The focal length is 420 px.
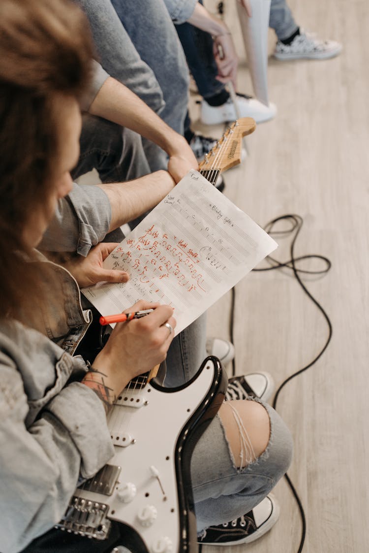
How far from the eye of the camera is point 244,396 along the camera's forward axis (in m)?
1.26

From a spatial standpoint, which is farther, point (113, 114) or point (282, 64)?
point (282, 64)

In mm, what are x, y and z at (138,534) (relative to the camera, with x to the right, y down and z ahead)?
(-70, 398, 654)

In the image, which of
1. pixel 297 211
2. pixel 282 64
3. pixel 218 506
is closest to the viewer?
pixel 218 506

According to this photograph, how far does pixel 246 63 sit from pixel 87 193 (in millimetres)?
1845

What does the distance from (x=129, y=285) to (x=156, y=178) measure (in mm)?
300

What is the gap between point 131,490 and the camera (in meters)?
0.68

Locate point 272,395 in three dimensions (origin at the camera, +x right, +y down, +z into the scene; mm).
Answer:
(277, 373, 1329)

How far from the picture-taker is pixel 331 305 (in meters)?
1.48

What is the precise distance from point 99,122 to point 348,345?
1.04m

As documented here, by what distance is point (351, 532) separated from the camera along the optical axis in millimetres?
1079

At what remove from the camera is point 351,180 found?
5.84 feet

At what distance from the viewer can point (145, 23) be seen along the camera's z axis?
4.44 ft

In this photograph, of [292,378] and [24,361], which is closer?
[24,361]

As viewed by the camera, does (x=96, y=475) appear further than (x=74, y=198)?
No

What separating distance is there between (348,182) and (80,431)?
5.05 feet

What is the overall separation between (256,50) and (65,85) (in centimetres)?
134

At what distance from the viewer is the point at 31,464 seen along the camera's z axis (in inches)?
22.4

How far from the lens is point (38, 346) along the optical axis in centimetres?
69

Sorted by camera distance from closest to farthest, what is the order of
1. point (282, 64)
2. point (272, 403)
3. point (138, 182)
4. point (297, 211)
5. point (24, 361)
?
1. point (24, 361)
2. point (138, 182)
3. point (272, 403)
4. point (297, 211)
5. point (282, 64)

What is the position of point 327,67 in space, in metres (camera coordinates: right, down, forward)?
(0.75, -1.09, 2.22)

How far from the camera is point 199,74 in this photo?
197 centimetres

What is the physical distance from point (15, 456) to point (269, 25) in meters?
2.41
